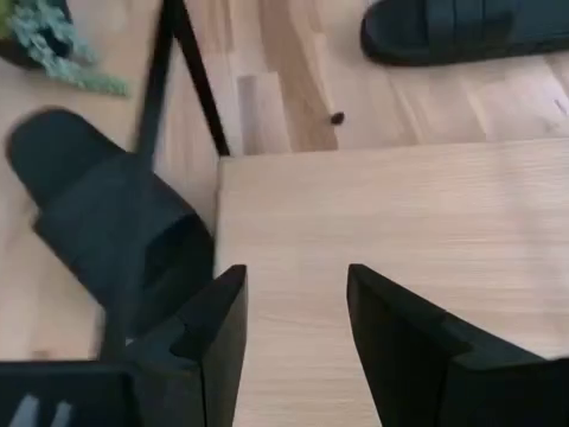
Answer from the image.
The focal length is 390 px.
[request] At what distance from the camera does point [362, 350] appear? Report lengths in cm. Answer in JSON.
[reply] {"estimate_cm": 9.4}
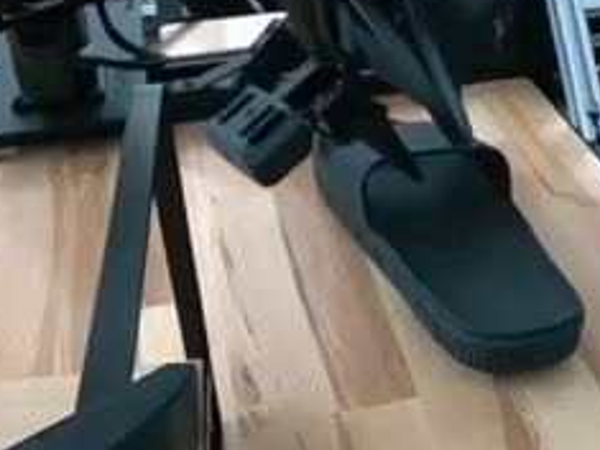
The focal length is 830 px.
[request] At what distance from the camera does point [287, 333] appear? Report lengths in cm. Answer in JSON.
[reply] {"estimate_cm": 45.2}
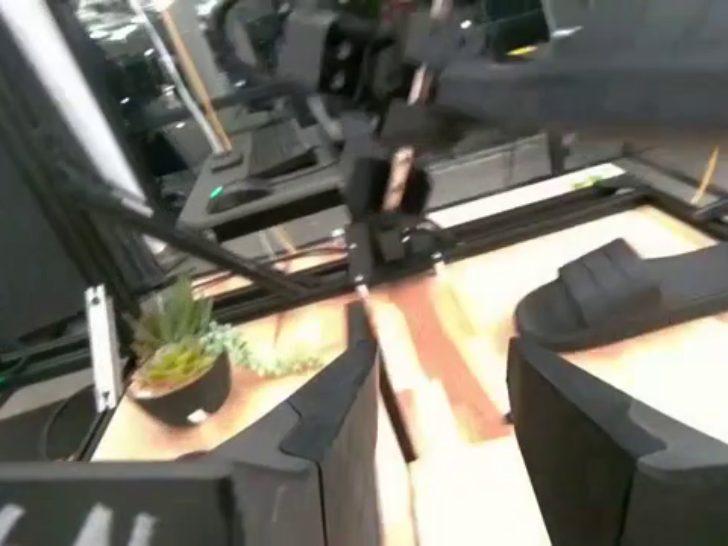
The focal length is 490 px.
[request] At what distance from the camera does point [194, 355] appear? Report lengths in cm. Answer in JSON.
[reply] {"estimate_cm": 51.0}
